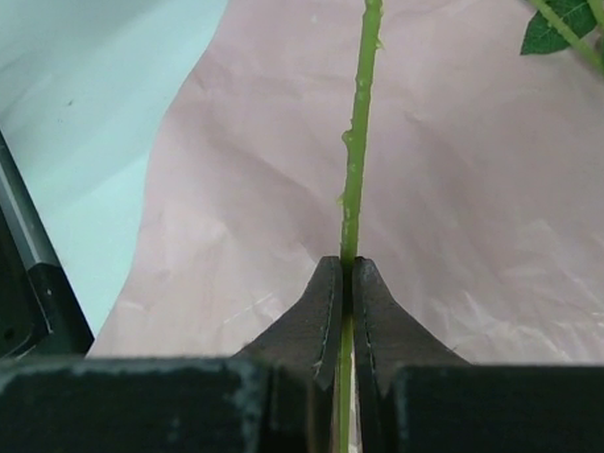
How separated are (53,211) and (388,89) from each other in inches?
8.34

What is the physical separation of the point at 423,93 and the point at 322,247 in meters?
0.099

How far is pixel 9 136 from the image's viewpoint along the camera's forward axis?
0.351m

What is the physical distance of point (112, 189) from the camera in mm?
316

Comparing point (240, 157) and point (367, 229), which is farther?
point (240, 157)

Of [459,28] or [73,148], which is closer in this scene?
[459,28]

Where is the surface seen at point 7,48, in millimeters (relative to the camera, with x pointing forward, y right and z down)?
(375, -205, -124)

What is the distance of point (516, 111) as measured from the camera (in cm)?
25.2

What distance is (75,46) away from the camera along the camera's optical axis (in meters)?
0.356

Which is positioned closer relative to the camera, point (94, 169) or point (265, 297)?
point (265, 297)

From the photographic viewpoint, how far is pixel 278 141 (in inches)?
11.16

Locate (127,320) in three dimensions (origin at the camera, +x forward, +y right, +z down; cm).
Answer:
(28.5, -9.2, 5.0)

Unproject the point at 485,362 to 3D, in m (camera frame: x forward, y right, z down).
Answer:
(0.226, 0.083, 0.061)

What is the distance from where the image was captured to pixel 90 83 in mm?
343

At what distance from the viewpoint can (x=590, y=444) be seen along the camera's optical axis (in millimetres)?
30

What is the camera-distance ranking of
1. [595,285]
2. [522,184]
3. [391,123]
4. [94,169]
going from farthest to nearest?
[94,169] > [391,123] > [522,184] > [595,285]

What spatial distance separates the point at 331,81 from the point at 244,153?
0.063 m

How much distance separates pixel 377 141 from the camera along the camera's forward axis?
0.270 meters

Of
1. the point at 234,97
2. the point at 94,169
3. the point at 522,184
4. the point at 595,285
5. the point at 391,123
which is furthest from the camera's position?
the point at 94,169

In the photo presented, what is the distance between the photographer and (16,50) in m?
0.371

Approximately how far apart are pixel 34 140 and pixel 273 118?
0.537 ft

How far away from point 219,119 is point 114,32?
0.116 meters

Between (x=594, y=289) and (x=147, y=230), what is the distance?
0.756ft
